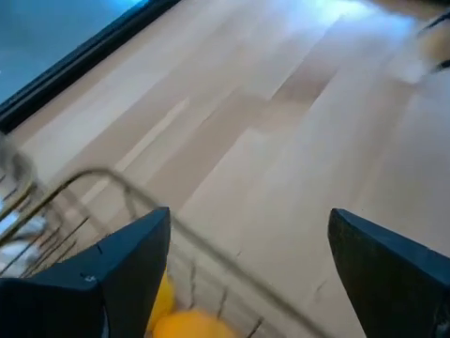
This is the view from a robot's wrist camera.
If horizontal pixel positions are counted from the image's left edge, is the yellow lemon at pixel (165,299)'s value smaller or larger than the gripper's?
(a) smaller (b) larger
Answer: a
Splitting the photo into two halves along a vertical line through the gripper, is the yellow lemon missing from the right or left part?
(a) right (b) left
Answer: a
